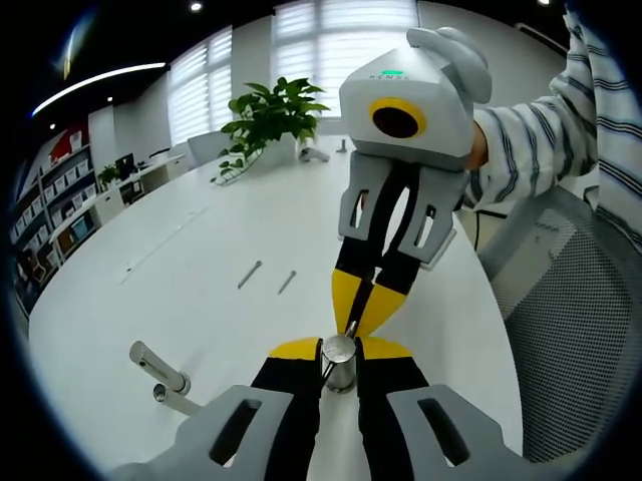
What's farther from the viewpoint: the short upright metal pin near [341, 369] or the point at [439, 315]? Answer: The point at [439, 315] is farther.
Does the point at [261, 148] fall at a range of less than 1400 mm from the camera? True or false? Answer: true
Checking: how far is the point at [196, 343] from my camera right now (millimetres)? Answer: Estimated at 168 mm.
